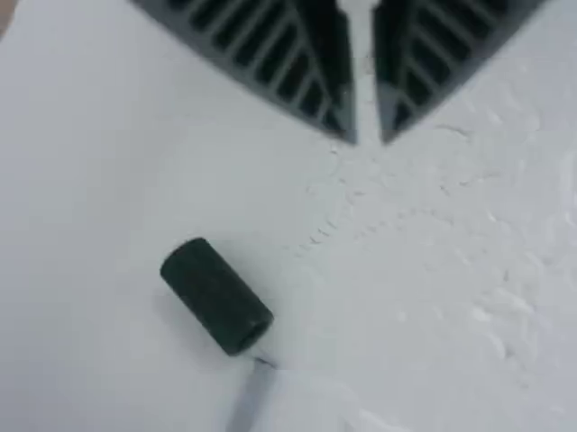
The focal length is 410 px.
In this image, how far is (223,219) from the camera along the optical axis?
0.253 metres

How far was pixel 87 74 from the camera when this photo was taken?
239 mm

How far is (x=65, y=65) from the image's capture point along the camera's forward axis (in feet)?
0.782

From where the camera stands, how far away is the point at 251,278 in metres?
0.258

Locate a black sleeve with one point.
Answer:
[216,294]
